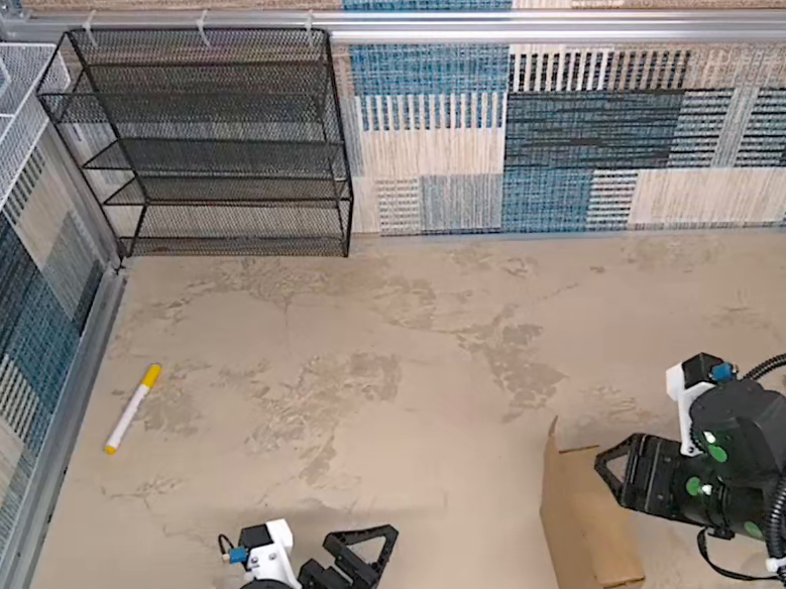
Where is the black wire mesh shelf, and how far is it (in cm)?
(198, 140), 112.6 cm
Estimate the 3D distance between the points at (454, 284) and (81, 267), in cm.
58.4
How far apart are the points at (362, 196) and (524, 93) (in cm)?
30.2
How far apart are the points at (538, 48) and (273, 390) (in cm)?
59.1
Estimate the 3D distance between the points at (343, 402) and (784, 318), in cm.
66.2
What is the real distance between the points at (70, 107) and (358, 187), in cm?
41.5
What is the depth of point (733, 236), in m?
1.270
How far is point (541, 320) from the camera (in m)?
1.127
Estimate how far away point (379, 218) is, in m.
1.249
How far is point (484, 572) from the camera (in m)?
0.881
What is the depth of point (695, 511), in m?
0.630
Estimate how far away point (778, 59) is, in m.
1.057
